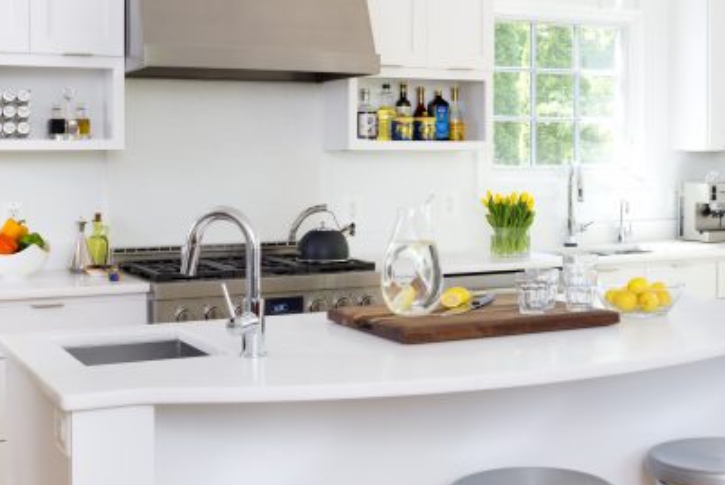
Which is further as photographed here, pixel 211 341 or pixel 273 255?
pixel 273 255

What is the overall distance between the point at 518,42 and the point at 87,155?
2.28 metres

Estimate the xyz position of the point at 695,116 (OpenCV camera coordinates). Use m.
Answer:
(1.73, -0.66, 6.19)

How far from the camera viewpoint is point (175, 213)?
5.28 meters

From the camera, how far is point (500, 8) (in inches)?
235

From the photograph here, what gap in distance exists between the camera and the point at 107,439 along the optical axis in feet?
7.65

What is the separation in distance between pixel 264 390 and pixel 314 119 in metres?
3.29

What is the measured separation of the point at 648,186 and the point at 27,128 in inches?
127

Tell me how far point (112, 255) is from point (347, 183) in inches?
43.6

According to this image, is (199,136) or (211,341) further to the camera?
(199,136)

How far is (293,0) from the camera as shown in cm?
493

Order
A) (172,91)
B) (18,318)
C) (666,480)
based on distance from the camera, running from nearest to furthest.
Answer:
(666,480) < (18,318) < (172,91)

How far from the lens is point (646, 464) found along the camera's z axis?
302 centimetres

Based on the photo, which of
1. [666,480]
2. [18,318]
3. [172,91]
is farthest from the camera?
[172,91]

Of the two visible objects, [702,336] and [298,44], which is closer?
[702,336]

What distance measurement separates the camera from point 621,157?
6.39 metres

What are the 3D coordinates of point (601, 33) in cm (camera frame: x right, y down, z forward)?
(127, -112, 637)

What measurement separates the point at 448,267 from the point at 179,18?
1.50m

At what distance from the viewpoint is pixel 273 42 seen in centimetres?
484

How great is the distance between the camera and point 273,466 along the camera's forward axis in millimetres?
2680

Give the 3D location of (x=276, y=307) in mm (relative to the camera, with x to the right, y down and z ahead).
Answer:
(-326, 249, 4690)

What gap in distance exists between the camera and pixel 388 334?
288 cm

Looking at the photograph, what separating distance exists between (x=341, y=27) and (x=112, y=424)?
294cm
